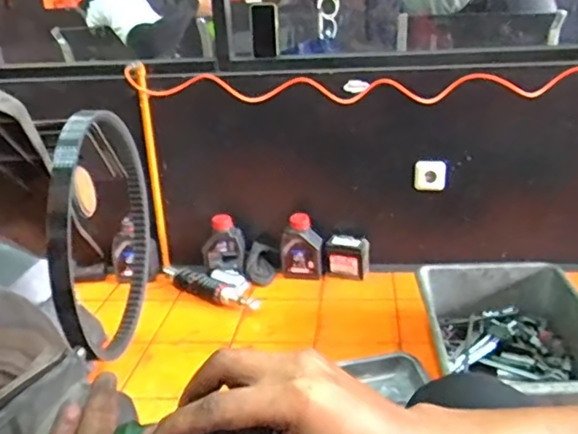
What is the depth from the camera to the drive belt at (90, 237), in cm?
66.0
